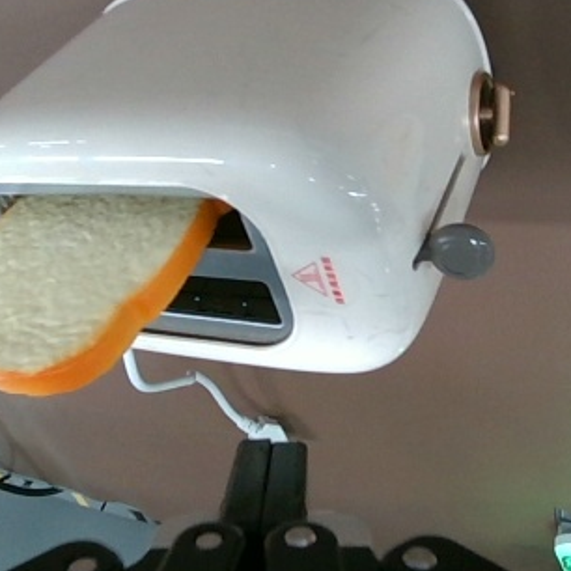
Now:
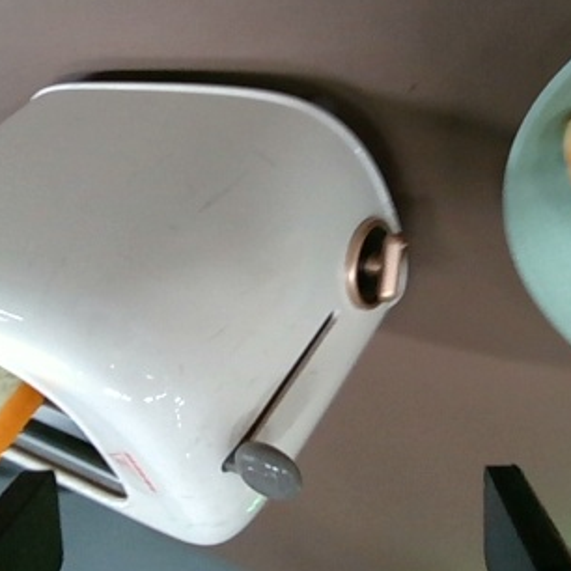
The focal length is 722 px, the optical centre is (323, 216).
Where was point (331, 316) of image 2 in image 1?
[462, 154]
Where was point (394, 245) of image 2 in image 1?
[505, 91]
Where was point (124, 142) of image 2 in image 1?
[247, 12]
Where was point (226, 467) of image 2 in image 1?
[418, 261]
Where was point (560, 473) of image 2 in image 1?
out of view
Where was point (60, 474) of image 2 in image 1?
[196, 345]
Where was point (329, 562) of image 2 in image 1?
[352, 504]
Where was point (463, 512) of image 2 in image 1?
[508, 406]
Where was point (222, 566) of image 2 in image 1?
hidden
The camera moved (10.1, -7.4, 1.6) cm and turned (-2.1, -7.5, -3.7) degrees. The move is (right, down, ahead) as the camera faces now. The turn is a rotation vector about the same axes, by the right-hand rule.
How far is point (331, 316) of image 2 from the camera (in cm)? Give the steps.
Same point in image 1: (462, 154)
Lens distortion: small
With the camera's turn undone = (462, 154) rotated by (2.1, 7.5, 3.7) degrees = (569, 137)
Disparity in x = 569 - 331 = 238 px
Pixels from centre = 569 - 323 = 246 px
Depth = (focal length * move right - pixels from centre * move ahead) / disparity = (722 * 10.1 - 246 * 1.6) / 238 = (7292.2 - 393.6) / 238 = 6898.6 / 238 = 29.0 cm
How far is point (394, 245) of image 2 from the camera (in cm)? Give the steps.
Same point in image 1: (505, 91)
Lens distortion: small
With the camera's turn undone = (505, 91) rotated by (2.1, 7.5, 3.7) degrees = (620, 73)
Disparity in x = 620 - 394 = 226 px
Pixels from centre = 620 - 323 = 297 px
Depth = (focal length * move right - pixels from centre * move ahead) / disparity = (722 * 10.1 - 297 * 1.6) / 226 = (7292.2 - 475.2) / 226 = 6817 / 226 = 30.2 cm
